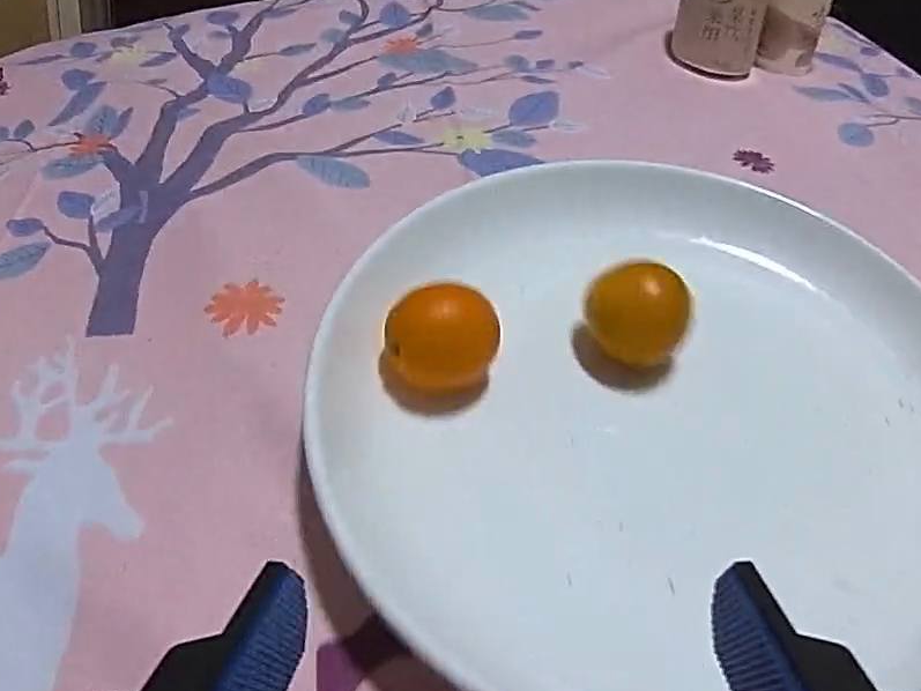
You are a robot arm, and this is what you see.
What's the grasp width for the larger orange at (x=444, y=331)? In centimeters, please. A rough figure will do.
4
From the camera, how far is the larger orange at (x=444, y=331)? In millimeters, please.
224
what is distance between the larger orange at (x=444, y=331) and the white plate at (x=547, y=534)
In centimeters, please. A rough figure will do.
7
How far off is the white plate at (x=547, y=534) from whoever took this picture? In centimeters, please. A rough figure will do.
21
